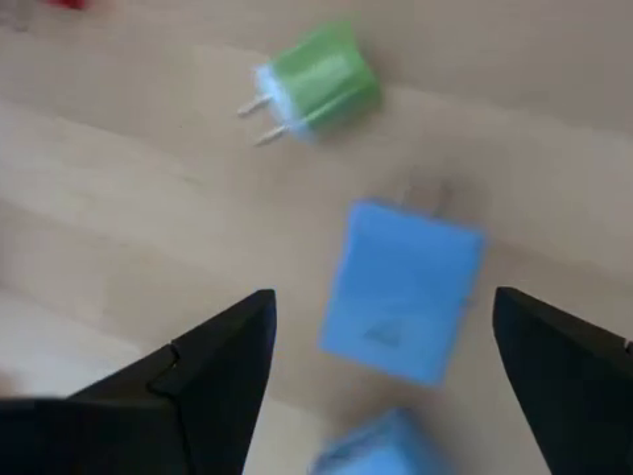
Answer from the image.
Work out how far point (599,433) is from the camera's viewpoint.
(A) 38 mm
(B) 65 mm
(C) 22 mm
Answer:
B
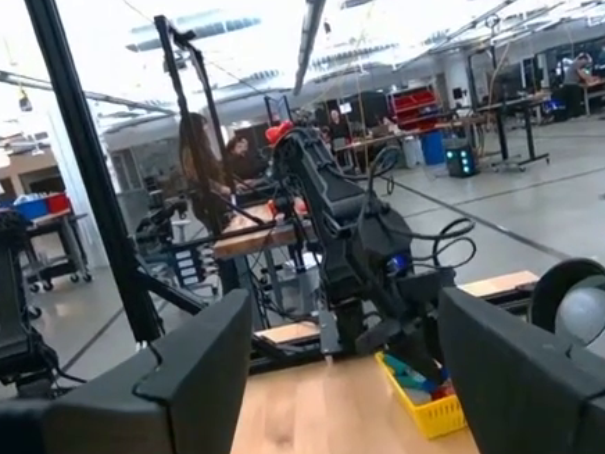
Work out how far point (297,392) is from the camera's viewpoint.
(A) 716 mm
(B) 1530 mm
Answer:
A
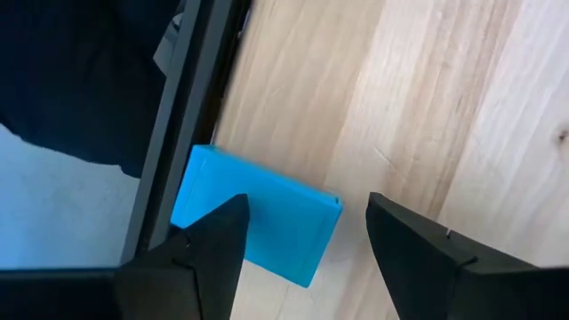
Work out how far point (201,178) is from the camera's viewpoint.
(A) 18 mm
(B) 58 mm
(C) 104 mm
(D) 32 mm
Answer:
C
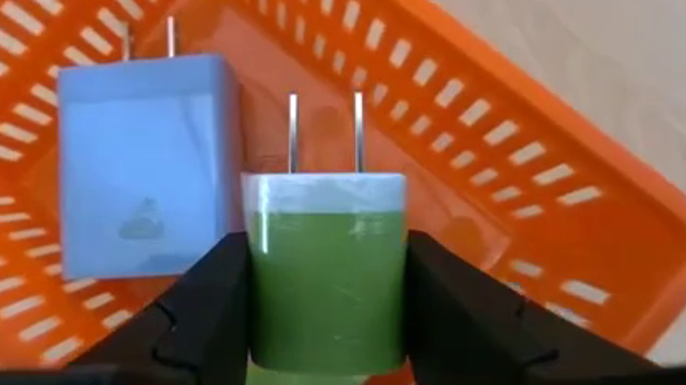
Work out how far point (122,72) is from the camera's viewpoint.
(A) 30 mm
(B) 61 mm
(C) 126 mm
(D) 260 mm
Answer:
C
